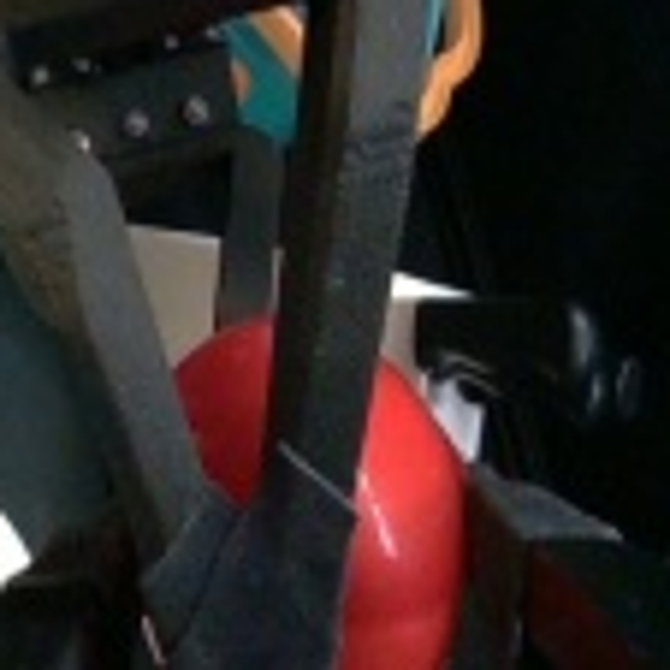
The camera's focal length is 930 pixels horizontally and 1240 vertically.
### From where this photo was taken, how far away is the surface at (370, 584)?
12.3 cm

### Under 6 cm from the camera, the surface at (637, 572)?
no

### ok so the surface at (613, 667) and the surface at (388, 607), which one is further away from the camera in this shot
the surface at (388, 607)

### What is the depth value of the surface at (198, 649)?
11.2 cm

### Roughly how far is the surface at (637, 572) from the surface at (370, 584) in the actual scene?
3.4 cm

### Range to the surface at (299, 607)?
11.5 cm

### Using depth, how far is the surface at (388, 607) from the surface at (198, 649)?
2.6 cm

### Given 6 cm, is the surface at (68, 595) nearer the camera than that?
no

